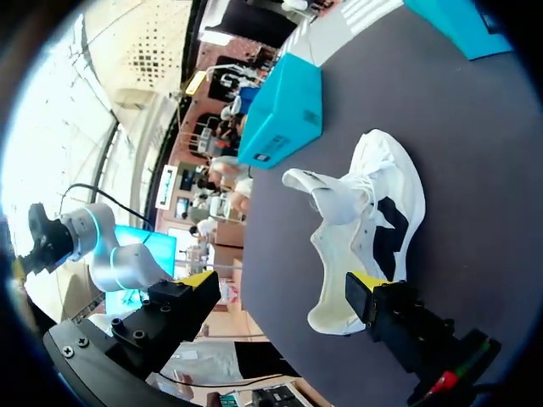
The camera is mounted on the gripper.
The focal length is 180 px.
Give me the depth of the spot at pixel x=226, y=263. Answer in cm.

That's 252.0 cm.

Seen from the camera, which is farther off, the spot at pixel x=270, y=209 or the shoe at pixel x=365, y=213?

The spot at pixel x=270, y=209 is farther.

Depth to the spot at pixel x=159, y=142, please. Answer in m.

Around 5.124 m.

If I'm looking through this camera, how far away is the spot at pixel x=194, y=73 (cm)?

435.9 cm.

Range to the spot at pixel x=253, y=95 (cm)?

I'd say 297.8 cm.

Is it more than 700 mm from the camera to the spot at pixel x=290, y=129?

No.

